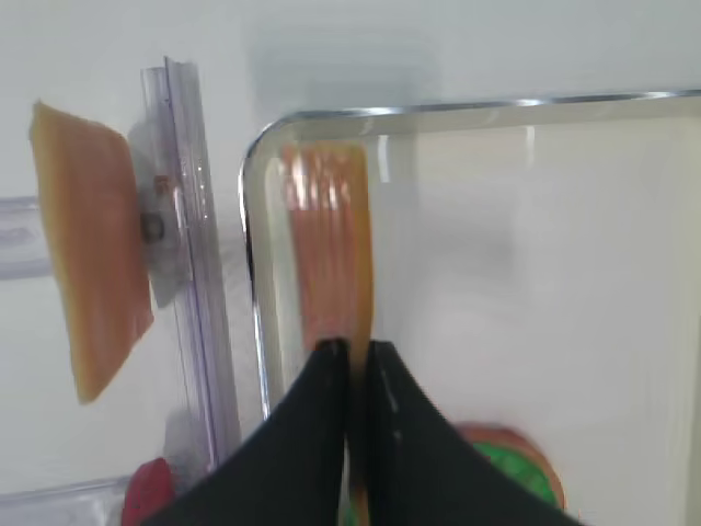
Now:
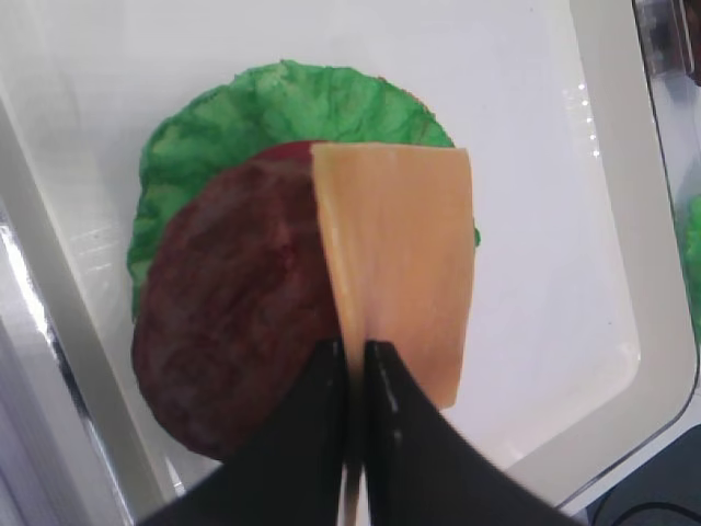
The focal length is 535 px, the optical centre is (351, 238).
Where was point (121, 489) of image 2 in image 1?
out of view
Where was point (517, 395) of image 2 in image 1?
out of view
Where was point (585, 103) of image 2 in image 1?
[687, 462]
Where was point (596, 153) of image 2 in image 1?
[685, 499]
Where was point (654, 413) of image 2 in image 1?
out of view
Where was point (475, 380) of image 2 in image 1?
out of view
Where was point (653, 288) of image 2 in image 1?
out of view
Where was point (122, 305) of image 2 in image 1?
out of view
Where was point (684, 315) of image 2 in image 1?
out of view
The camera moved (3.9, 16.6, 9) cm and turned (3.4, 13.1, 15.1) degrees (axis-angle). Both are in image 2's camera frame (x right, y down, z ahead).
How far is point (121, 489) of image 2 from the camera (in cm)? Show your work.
Match in image 1: out of view, so can't triangulate
Estimated depth ≈ 17.3 cm
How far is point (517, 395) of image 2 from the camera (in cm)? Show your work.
Match in image 1: out of view, so can't triangulate
Estimated depth ≈ 24.7 cm
